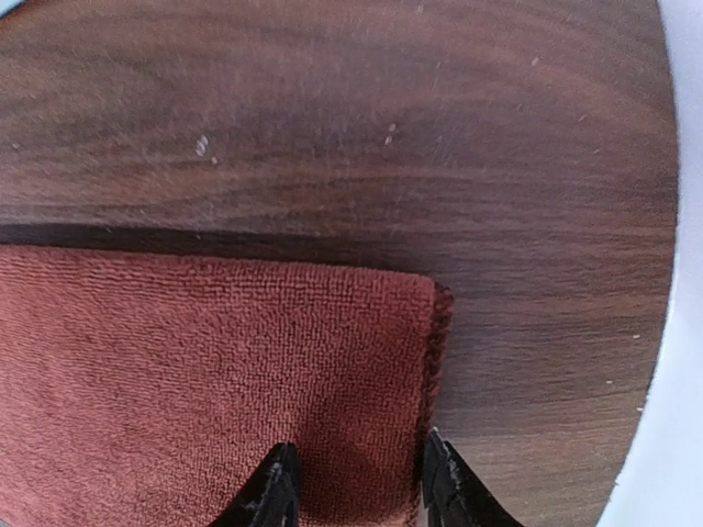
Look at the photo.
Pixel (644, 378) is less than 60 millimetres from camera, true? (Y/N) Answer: N.
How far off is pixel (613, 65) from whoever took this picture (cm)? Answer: 9.5 centimetres.
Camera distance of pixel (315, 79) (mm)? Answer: 94 millimetres.
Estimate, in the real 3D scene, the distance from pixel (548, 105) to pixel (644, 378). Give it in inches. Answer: 4.2 inches.
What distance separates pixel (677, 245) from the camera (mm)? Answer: 103 millimetres.
